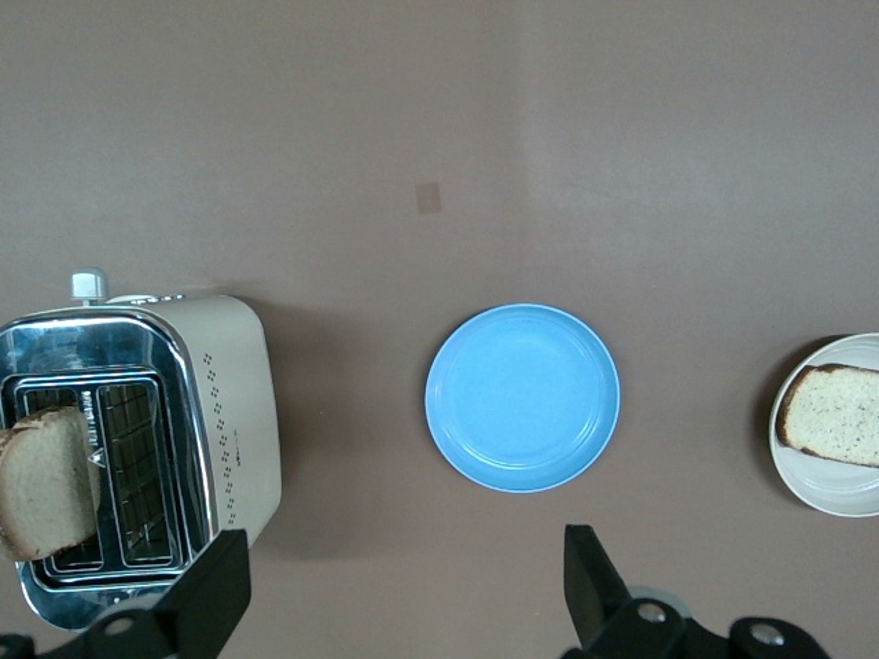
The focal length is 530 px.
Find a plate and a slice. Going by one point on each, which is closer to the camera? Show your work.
Plate: pixel (820, 492), depth ≈ 57.1 cm
Slice: pixel (48, 481), depth ≈ 37.3 cm
Compare the depths: 37.3 < 57.1
Closer to the camera: slice
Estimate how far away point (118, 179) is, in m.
0.534
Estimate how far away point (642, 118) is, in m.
0.528
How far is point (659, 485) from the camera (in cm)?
58.2
